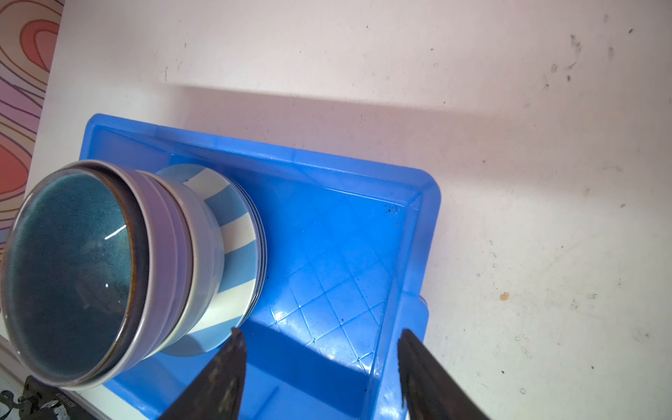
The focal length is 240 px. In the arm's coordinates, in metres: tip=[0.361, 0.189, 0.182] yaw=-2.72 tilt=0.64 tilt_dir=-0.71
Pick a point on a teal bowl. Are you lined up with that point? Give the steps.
Teal bowl: at (75, 267)
Where the gripper would land if it went straight down: (367, 276)
Offset right in the picture ≈ -0.248 m
Offset up in the picture ≈ 0.015 m
Picture right, in the arm's axes = (cos(yaw), sin(yaw)) = (cos(-2.72), sin(-2.72)) = (-0.912, -0.409)
Picture up, in the arm's axes = (-sin(yaw), cos(yaw)) = (0.409, -0.912)
Move = offset right * picture right + offset up * picture up = -0.248 * (-0.912, -0.409) + 0.015 * (0.409, -0.912) = (0.232, 0.088) m
Goal = tip + move = (0.361, 0.189) + (0.232, 0.088) = (0.593, 0.277) m
Distance to move = sqrt(0.232^2 + 0.088^2) = 0.248 m
Lined up (within 0.02 m)? 0.248 >= 0.02, so no
